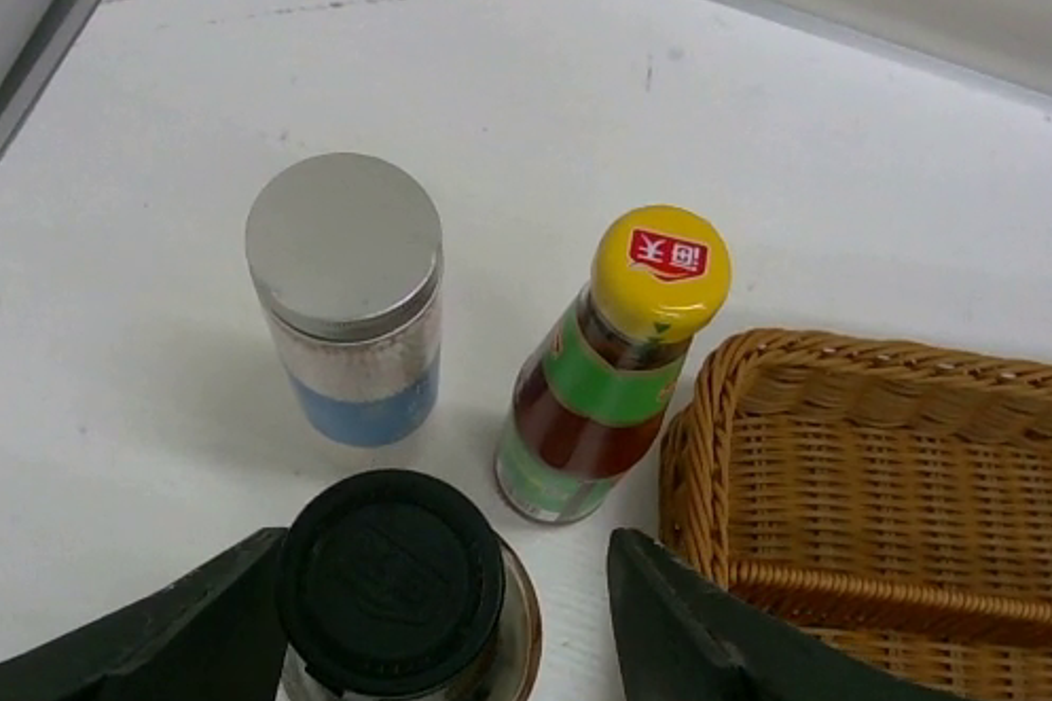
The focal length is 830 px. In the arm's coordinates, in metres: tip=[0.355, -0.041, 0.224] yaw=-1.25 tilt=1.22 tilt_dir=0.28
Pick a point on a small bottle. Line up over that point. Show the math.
Small bottle: pixel (597, 386)
Going straight down, the gripper lands at: (449, 548)
Offset right in the picture ≈ 0.046 m
Offset up in the picture ≈ 0.063 m
Picture right, in the arm's axes = (cos(yaw), sin(yaw)) = (cos(-1.25), sin(-1.25)) = (0.315, -0.949)
Picture up, in the arm's axes = (-sin(yaw), cos(yaw)) = (0.949, 0.315)
Move = offset right · picture right + offset up · picture up = 0.046 · (0.315, -0.949) + 0.063 · (0.949, 0.315) = (0.074, -0.024) m
New position = tip + move = (0.355, -0.041) + (0.074, -0.024) = (0.429, -0.065) m
Length of the move = √(0.074² + (-0.024)²) = 0.078 m
Lined up to begin with (within 0.02 m)? 0.078 ≥ 0.02, so no
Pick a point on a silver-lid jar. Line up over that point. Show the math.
Silver-lid jar: pixel (343, 227)
Going straight down, the gripper lands at: (449, 548)
Offset right in the picture ≈ -0.027 m
Offset up in the picture ≈ 0.108 m
Picture right, in the arm's axes = (cos(yaw), sin(yaw)) = (cos(-1.25), sin(-1.25)) = (0.315, -0.949)
Picture up, in the arm's axes = (-sin(yaw), cos(yaw)) = (0.949, 0.315)
Move = offset right · picture right + offset up · picture up = -0.027 · (0.315, -0.949) + 0.108 · (0.949, 0.315) = (0.094, 0.060) m
New position = tip + move = (0.355, -0.041) + (0.094, 0.060) = (0.449, 0.019) m
Length of the move = √(0.094² + 0.060²) = 0.112 m
Lined up to begin with (within 0.02 m)? 0.112 ≥ 0.02, so no
